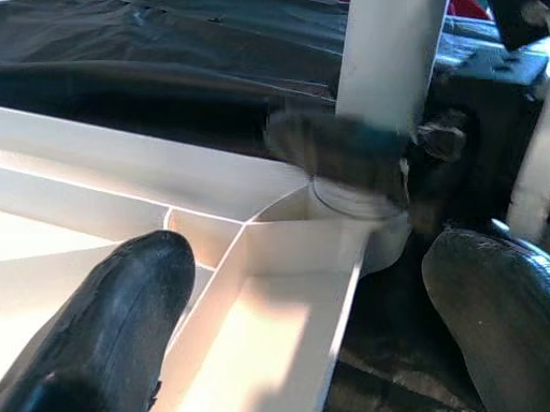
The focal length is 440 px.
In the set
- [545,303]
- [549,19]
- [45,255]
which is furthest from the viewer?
[45,255]

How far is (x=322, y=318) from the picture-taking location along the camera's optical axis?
0.613 feet

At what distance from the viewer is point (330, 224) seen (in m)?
0.194

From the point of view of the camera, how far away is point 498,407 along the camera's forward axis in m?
0.074

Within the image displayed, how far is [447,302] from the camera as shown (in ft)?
0.306

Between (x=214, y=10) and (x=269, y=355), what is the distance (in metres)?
0.434

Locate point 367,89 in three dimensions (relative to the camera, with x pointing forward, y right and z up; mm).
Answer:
(181, 39, 48)

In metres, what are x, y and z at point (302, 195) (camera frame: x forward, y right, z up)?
(0.210, 0.013, 0.005)

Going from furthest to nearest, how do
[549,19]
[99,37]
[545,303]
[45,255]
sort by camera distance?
[99,37] → [45,255] → [549,19] → [545,303]

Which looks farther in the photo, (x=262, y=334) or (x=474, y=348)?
(x=262, y=334)

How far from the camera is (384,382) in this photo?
168mm

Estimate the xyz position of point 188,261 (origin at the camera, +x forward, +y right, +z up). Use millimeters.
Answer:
(93, -19, -12)

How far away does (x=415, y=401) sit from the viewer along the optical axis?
16.2 cm

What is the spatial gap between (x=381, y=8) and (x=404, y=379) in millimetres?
146

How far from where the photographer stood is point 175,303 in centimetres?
8.5

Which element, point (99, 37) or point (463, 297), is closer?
point (463, 297)

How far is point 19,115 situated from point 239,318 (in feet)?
0.583

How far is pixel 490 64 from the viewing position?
0.150 m

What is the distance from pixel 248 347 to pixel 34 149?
18.3cm

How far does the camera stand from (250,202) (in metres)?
0.236

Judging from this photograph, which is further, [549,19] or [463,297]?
[549,19]

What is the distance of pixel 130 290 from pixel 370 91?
14.2cm

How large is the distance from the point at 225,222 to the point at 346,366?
0.080m
